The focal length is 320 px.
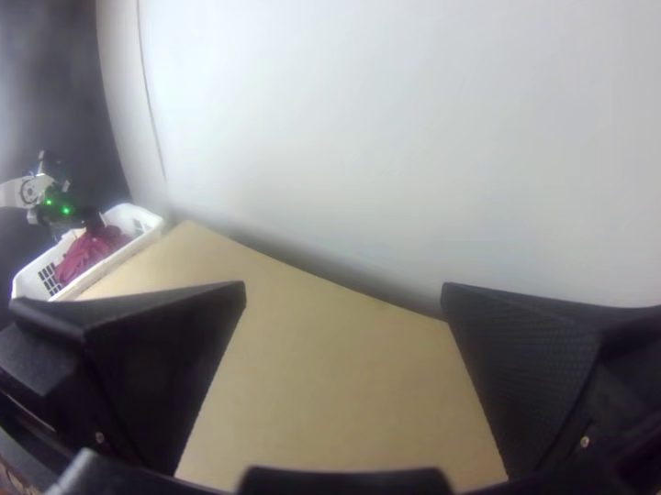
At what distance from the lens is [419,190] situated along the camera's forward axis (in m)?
0.552

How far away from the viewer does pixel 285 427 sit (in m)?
0.396

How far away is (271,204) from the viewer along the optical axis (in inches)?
31.67

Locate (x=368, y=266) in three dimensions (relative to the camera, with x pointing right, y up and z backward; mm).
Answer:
(88, -44, -731)

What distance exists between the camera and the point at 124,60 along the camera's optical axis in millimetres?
907

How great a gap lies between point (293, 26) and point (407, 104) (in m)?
0.279

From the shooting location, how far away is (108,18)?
0.845 m

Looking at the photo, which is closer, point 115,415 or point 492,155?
point 115,415

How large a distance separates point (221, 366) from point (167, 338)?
1.555ft

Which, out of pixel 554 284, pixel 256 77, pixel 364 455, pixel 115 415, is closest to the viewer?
pixel 115 415

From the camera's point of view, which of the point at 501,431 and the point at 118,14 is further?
the point at 118,14

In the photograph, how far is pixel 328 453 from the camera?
1.192 ft

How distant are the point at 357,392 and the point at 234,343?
22.7cm

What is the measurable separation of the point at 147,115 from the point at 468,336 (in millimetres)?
1261

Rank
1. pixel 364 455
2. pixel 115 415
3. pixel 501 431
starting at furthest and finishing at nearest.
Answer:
1. pixel 364 455
2. pixel 501 431
3. pixel 115 415

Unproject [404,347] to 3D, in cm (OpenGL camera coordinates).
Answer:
(12.0, -17.0, -49.8)

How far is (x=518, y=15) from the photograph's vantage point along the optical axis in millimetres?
294

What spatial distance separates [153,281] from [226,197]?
363 millimetres

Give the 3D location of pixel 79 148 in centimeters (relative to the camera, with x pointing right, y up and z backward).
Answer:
(-128.0, 44.4, -115.7)

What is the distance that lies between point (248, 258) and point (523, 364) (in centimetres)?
68.5

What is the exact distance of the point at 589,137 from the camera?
33.0cm

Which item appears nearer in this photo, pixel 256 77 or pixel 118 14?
pixel 256 77

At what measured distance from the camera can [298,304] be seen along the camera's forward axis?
590 millimetres
